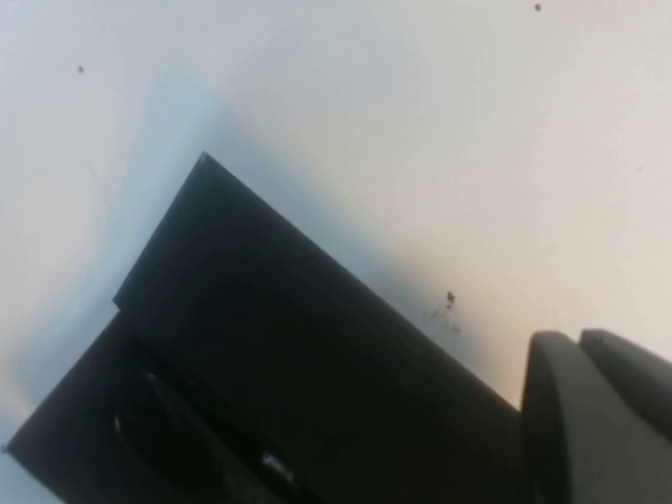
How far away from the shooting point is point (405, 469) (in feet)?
0.723

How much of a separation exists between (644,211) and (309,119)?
5.32 inches

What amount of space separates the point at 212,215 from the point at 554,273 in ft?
0.435

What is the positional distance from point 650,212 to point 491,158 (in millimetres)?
62

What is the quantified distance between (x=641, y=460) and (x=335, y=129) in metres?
0.203

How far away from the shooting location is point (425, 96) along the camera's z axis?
256mm

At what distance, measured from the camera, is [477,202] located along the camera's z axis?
0.249 meters

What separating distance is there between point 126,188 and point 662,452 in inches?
9.13

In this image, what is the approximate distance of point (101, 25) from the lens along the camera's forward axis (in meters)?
0.274

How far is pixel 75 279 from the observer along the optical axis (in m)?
0.263

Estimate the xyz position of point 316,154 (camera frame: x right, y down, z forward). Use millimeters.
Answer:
(-4, -43, 258)

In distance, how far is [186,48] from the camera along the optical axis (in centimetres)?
26.9

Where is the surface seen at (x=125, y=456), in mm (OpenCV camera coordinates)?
(-73, 72, 232)

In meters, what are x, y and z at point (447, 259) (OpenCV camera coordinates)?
(0.047, 0.000, 0.248)

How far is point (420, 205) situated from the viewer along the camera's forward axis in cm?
25.2

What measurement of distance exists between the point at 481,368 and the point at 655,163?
0.337ft

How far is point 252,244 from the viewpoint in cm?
23.5

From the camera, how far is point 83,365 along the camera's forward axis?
23.8cm
